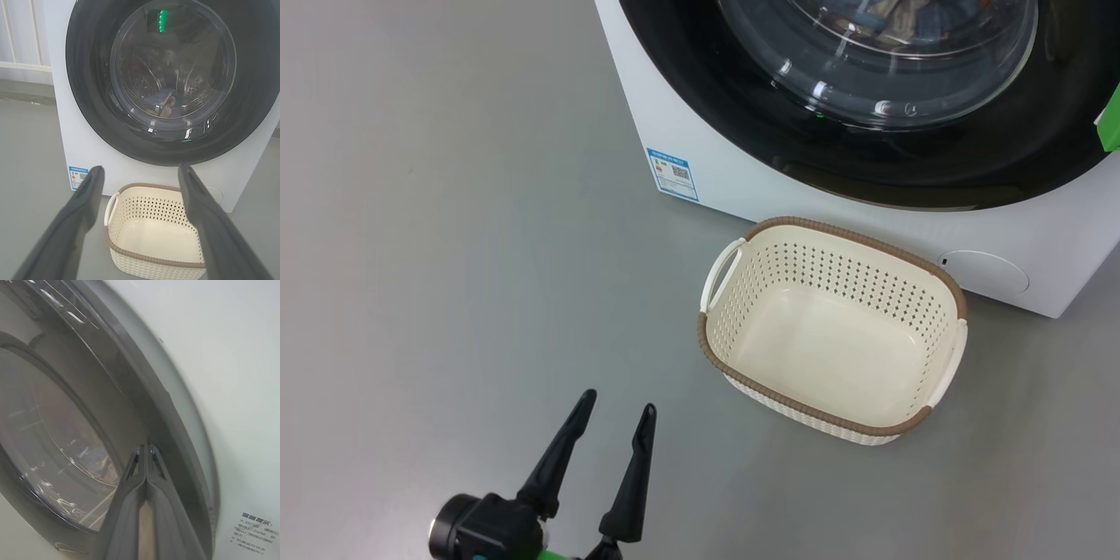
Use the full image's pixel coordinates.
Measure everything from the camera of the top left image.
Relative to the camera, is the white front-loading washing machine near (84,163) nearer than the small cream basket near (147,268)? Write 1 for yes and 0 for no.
0

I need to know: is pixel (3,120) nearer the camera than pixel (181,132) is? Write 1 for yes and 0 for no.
0

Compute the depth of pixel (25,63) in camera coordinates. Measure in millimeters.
1435

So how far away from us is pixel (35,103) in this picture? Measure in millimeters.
1486

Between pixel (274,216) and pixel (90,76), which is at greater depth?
pixel (274,216)

